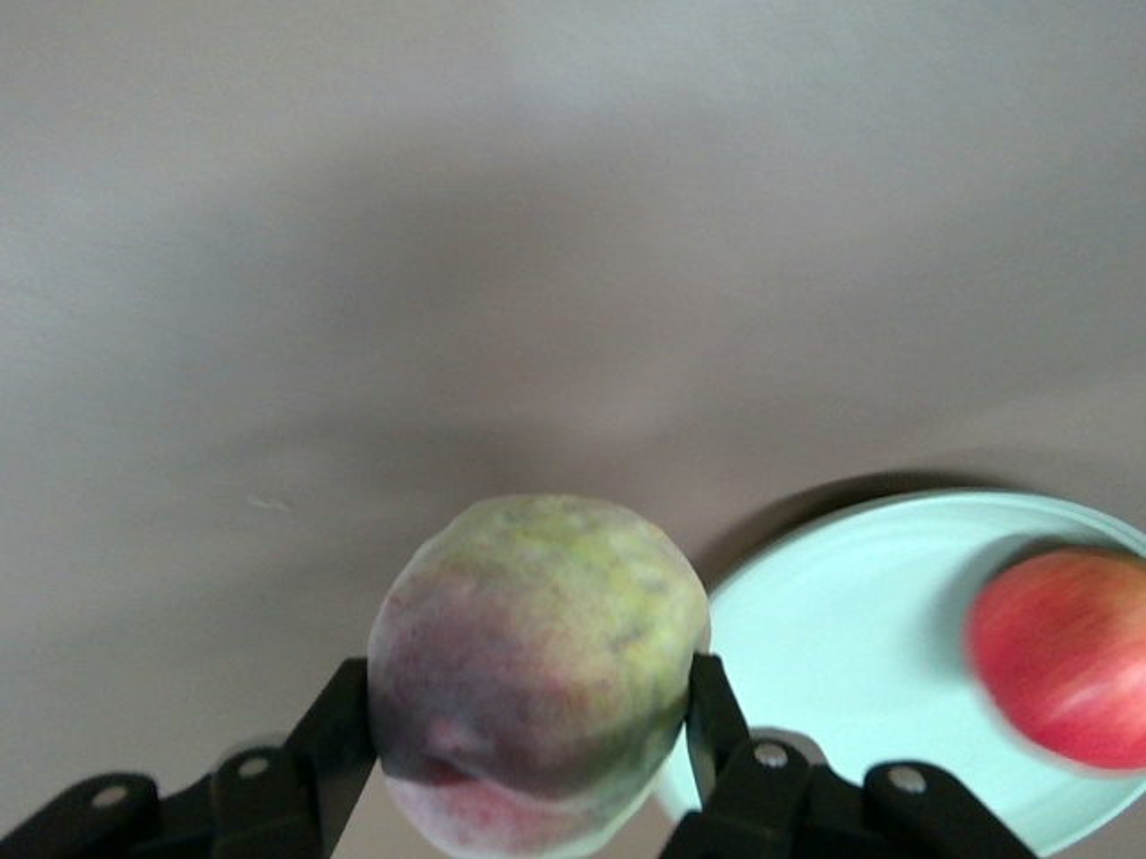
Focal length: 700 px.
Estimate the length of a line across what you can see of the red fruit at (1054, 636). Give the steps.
True span: about 6.8 cm
Edges: (1054, 552), (1054, 752)
Apparent span = 752 - 552 = 200 px
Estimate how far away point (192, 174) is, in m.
0.230
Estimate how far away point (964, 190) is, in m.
0.227
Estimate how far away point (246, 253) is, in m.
0.240
